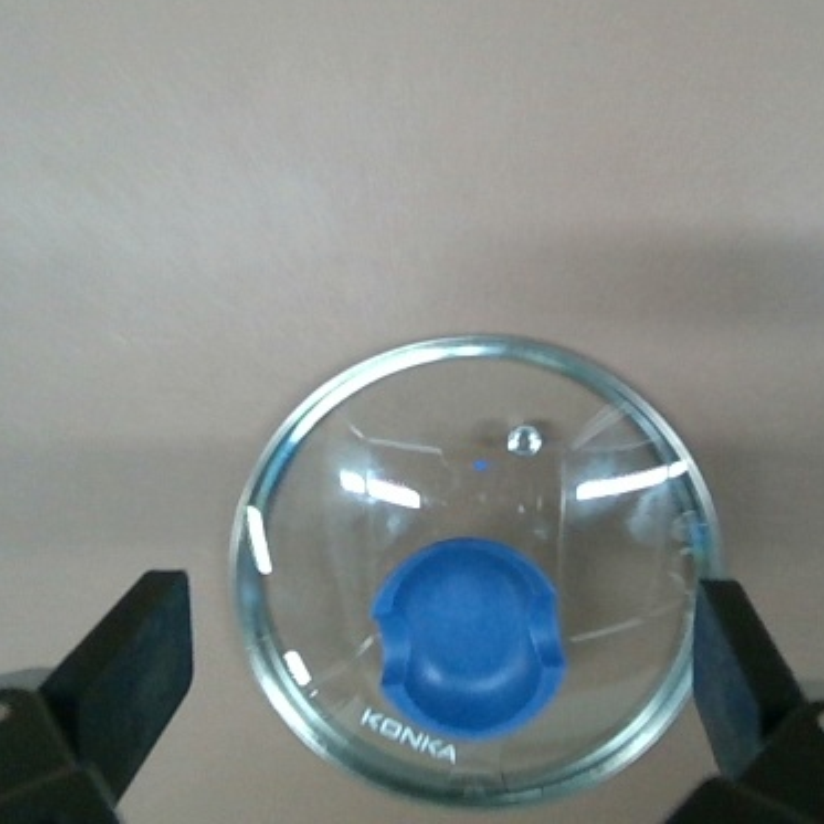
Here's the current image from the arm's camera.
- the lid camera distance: 10.0 in
